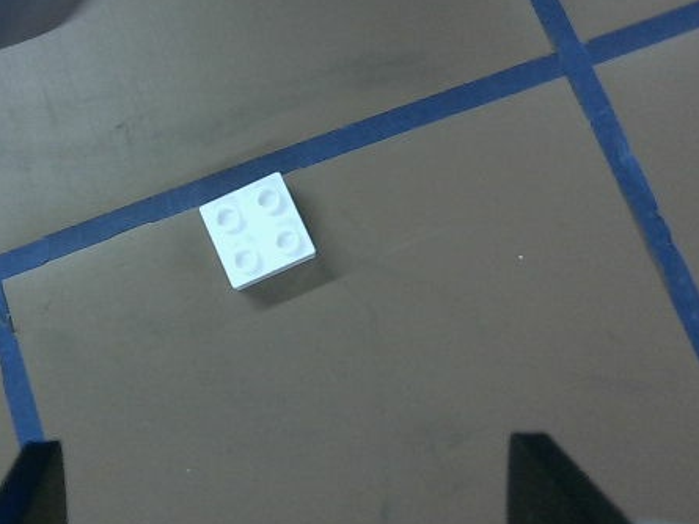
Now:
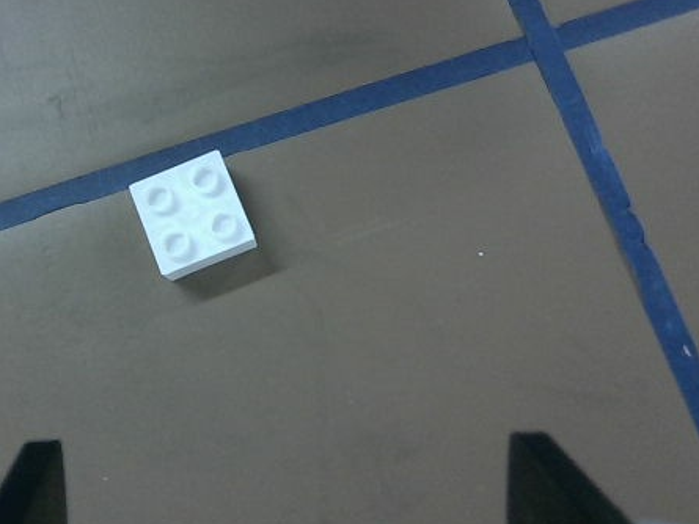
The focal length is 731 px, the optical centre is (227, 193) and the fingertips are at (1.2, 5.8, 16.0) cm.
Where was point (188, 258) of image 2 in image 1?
[256, 272]
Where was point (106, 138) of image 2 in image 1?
[171, 161]
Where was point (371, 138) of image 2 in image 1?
[416, 153]
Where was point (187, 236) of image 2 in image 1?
[255, 251]
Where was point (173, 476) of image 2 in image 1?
[249, 466]
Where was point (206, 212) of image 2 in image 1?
[271, 229]
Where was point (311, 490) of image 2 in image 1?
[374, 475]
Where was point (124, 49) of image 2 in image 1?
[184, 77]
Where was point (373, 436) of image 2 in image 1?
[428, 426]
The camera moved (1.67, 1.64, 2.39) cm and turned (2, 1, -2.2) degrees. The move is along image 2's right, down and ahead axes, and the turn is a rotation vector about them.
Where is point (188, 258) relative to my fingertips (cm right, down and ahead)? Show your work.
Same point in image 1: (256, 272)
Lens distortion: small
With the camera's turn undone = (256, 272) rotated by (-2, -1, 2.2) degrees = (240, 299)
Disparity in x = 240 - 188 = 52 px
Pixels from centre = 240 - 227 = 13 px
Depth = (focal length · move right - pixels from centre · move ahead) / disparity = (731 · 1.67 - 13 · 2.39) / 52 = (1220.77 - 31.07) / 52 = 1189.7 / 52 = 22.9 cm
Right of the camera = (x - centre x) · depth / focal length = (188 - 227) · 22.9 / 731 = -1.2 cm
Down from the camera = (y - centre y) · depth / focal length = (258 - 193) · 22.9 / 731 = 2.0 cm
From the fingertips = (right, down, depth) - fingertips = (-1.2, 2.0, 22.9) - (1.2, 5.8, 16.0) = (-2.4, -3.8, 6.9) cm
Between the fingers? no
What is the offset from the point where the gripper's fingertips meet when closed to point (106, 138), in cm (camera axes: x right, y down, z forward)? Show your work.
Same point in image 1: (171, 161)
Lens distortion: small
With the camera's turn undone = (171, 161) rotated by (-2, -1, 2.2) degrees = (159, 184)
Disparity in x = 159 - 106 = 53 px
Pixels from centre = 159 - 227 = -68 px
Depth = (focal length · move right - pixels from centre · move ahead) / disparity = (731 · 1.67 - (-68) · 2.39) / 53 = (1220.77 - (-162.52)) / 53 = 1383.29 / 53 = 26.1 cm
Right of the camera = (x - centre x) · depth / focal length = (106 - 227) · 26.1 / 731 = -4.3 cm
Down from the camera = (y - centre y) · depth / focal length = (138 - 193) · 26.1 / 731 = -2.0 cm
From the fingertips = (right, down, depth) - fingertips = (-4.3, -2.0, 26.1) - (1.2, 5.8, 16.0) = (-5.5, -7.8, 10.1) cm
Between the fingers? no
